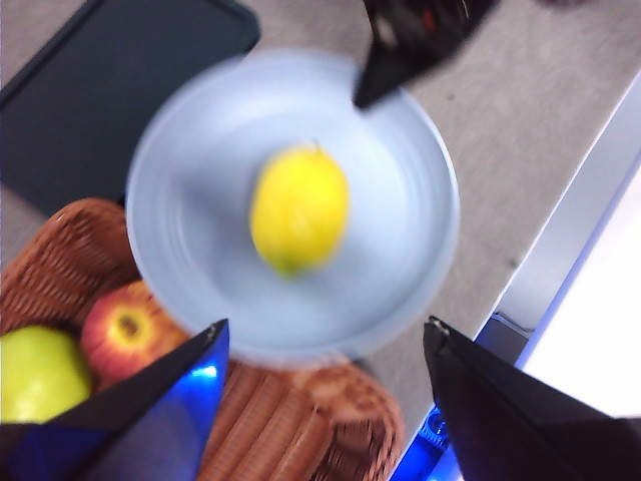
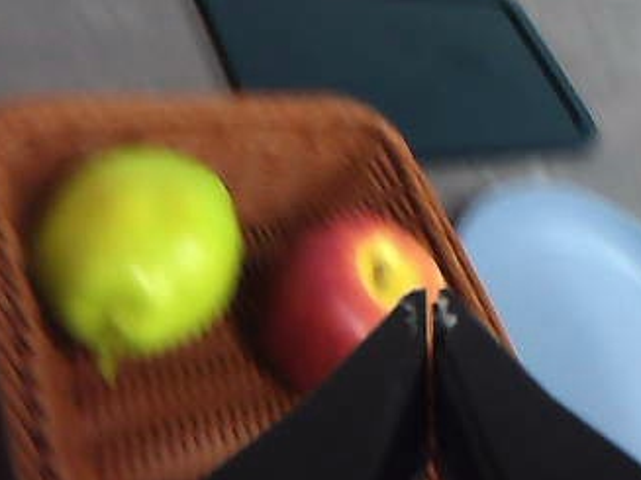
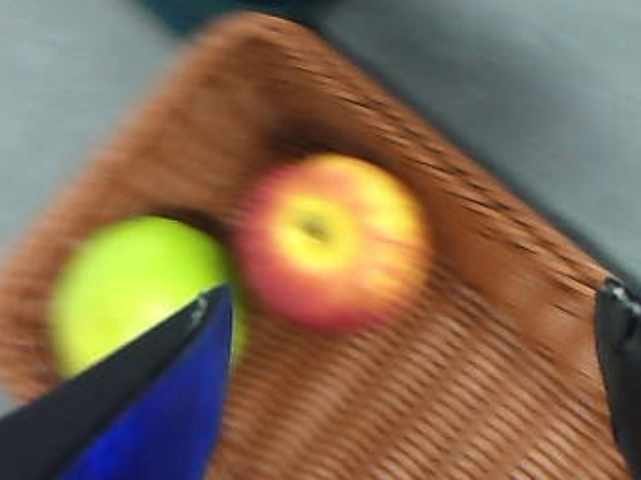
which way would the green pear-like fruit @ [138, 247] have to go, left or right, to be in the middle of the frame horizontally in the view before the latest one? right
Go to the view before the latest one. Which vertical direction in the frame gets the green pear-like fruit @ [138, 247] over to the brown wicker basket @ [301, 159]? up
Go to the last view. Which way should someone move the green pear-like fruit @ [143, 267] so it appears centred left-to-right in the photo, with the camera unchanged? right
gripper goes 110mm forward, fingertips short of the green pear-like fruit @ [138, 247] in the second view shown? Yes
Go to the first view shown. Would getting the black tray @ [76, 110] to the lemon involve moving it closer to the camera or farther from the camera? closer
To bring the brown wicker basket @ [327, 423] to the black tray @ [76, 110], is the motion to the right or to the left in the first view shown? left
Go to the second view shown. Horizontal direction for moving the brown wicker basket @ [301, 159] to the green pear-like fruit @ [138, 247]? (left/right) left
